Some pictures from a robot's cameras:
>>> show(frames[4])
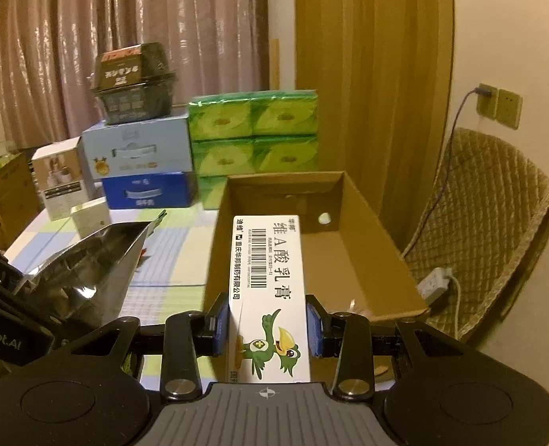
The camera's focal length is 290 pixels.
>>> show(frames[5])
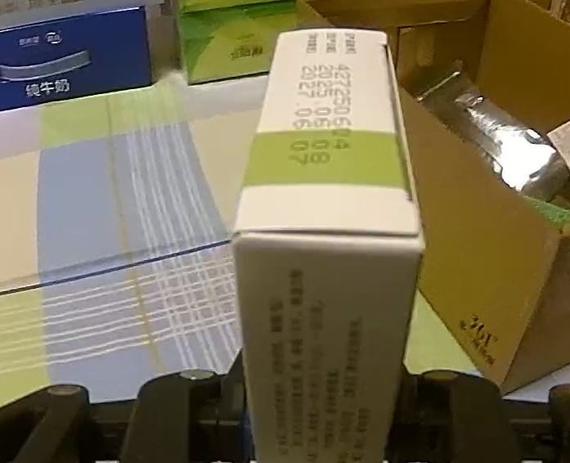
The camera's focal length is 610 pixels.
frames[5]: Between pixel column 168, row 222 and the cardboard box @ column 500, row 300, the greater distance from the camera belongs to pixel column 168, row 222.
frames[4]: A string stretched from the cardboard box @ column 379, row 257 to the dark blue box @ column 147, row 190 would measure 54.9 centimetres.
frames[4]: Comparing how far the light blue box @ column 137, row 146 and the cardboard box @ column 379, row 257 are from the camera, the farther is the light blue box.
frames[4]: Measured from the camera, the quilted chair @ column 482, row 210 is 63.3 centimetres away.
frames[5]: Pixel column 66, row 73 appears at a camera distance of 60.3 centimetres.
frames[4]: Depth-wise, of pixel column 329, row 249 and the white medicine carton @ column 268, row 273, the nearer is the white medicine carton @ column 268, row 273.
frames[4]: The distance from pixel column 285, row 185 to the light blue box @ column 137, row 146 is 35.8 centimetres.
